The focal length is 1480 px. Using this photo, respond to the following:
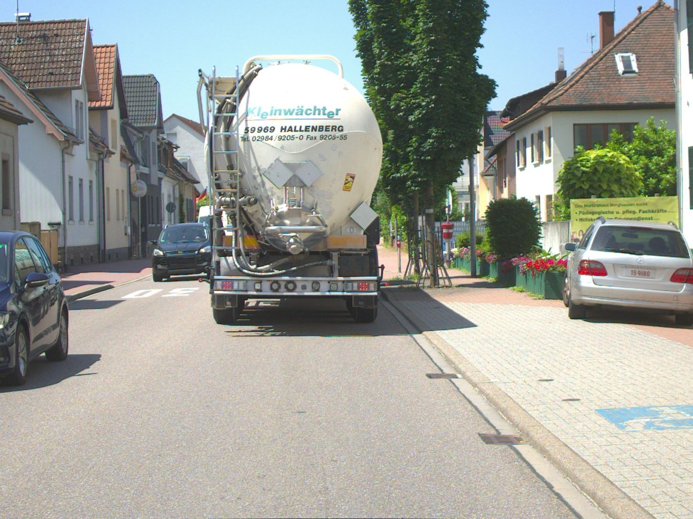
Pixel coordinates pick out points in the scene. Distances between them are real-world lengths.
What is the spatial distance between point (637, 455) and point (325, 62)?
40.4ft

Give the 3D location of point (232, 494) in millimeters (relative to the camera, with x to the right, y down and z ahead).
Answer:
(-653, 1340, 8479)

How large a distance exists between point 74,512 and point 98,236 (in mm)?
47882

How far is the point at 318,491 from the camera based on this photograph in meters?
8.79

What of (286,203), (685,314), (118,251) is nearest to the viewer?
(286,203)

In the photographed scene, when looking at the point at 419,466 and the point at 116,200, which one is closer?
the point at 419,466

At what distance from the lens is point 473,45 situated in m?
30.7

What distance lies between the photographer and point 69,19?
54.7 meters

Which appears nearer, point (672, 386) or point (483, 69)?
point (672, 386)

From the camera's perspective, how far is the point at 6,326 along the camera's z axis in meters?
14.6

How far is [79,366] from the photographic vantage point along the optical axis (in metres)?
16.5

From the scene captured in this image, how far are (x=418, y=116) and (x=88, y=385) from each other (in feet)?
57.2

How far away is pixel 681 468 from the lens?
9.00 m

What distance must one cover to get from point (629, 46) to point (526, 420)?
51941mm

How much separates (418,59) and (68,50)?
2558 centimetres

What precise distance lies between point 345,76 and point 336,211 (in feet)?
6.03

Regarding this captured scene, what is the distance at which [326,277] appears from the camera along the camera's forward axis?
65.8 feet

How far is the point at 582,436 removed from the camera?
1063cm

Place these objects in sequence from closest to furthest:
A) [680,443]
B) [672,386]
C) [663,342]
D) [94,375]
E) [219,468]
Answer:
[219,468]
[680,443]
[672,386]
[94,375]
[663,342]

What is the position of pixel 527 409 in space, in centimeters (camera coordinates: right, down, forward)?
(149, 123, 1224)

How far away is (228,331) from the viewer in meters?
21.1

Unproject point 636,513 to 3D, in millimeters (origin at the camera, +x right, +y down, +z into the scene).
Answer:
(1528, 1328, 7839)

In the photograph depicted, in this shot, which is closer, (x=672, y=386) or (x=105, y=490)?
(x=105, y=490)
